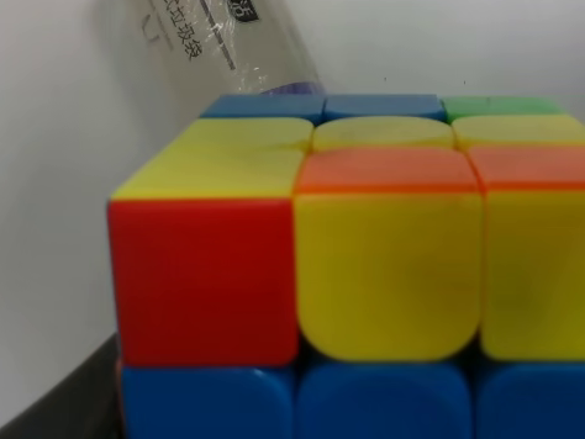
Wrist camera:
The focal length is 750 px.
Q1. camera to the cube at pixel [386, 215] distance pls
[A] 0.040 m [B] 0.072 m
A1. [B]

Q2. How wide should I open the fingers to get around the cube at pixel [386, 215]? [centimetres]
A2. 1.8 cm

